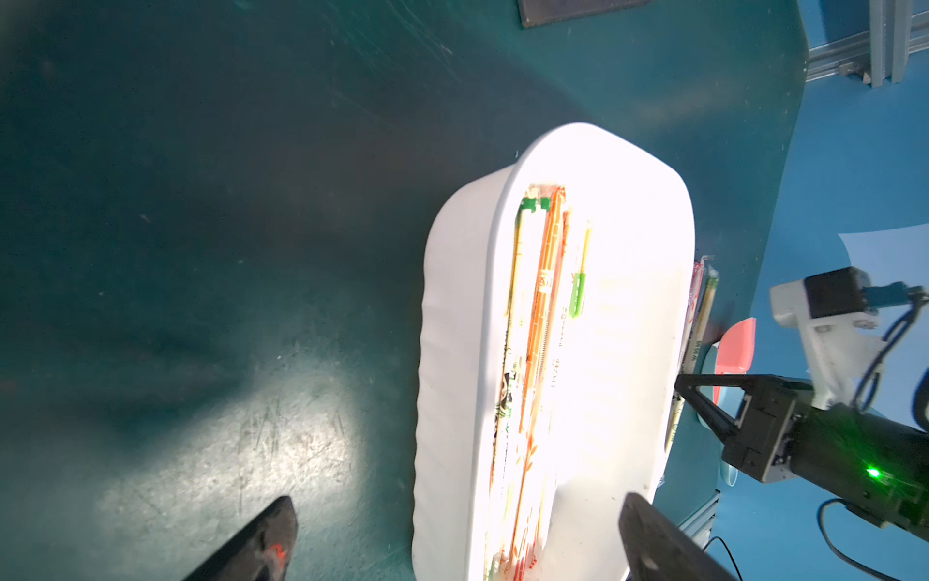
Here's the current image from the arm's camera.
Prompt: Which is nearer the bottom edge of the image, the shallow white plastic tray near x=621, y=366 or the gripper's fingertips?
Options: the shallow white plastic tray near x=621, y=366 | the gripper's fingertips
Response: the gripper's fingertips

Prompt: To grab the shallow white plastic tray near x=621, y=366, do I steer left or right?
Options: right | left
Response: right

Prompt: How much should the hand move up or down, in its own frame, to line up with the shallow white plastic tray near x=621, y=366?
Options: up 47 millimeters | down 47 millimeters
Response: down 47 millimeters

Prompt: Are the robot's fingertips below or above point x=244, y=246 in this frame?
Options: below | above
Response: below

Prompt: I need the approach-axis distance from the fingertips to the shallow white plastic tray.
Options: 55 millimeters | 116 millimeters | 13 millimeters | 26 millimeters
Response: 116 millimeters

